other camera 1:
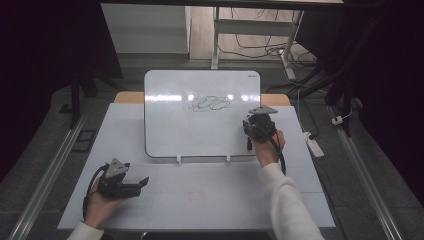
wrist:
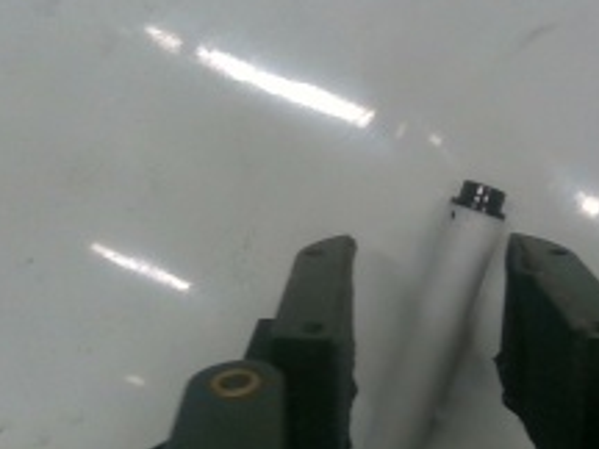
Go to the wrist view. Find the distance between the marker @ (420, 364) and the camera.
11.0 cm

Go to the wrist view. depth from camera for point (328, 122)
11.7 cm

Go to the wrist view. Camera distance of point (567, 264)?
8.0 cm

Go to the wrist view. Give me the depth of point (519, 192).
10.8 cm

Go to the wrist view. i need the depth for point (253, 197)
12.1 cm

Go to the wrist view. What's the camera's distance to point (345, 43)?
11.6 cm

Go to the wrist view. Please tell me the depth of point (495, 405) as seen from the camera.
10.9 cm

